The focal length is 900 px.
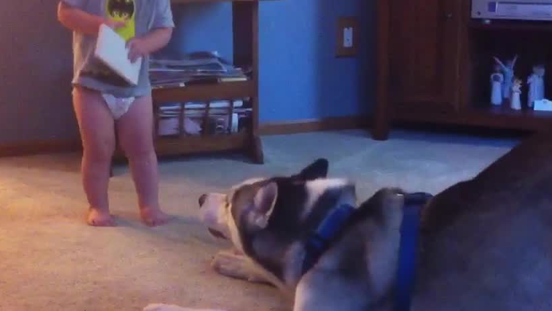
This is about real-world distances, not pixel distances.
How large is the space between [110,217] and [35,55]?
1018 mm

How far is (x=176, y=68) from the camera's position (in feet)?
10.3

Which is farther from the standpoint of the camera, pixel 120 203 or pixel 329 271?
pixel 120 203

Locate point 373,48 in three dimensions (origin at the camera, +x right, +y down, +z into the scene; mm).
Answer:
(408, -449, 3794)

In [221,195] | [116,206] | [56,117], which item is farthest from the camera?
[56,117]

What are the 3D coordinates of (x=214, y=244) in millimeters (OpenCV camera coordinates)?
(-157, 229, 2317)

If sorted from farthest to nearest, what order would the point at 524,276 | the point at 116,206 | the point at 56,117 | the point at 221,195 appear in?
the point at 56,117 → the point at 116,206 → the point at 221,195 → the point at 524,276

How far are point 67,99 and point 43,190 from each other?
604 mm

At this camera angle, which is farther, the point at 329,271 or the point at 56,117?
the point at 56,117

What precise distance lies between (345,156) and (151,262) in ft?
4.12

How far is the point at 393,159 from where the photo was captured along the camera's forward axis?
323 centimetres

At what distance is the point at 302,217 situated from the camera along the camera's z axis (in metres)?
1.67

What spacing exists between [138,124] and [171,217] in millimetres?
279

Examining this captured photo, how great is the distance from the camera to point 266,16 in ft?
11.9

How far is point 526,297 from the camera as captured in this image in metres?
1.51

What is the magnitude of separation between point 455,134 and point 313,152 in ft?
2.16

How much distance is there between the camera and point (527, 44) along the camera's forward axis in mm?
3797

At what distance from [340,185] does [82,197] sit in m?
1.25

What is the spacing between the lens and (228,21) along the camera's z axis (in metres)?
3.52

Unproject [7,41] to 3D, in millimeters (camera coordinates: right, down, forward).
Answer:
(-968, -411, 3200)

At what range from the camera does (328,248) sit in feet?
5.33

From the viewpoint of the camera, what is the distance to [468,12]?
11.3 ft

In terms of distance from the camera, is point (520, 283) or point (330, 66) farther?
point (330, 66)
